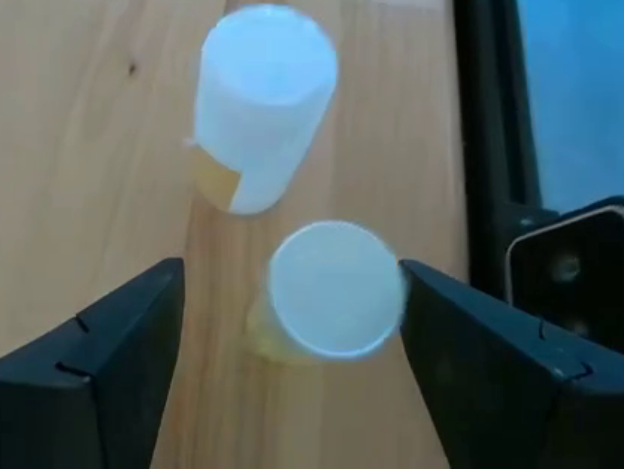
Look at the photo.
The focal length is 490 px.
Prompt: In standard image coordinates, where y grows downward, which of the white cap at pixel (335,280) or the white-topped bottle at pixel (267,53) has the larger y value?
Response: the white cap

Prompt: Suppose the image is mirrored top-to-bottom; is the white-topped bottle at pixel (267,53) then positioned lower in it than the white cap at pixel (335,280)?
Response: yes

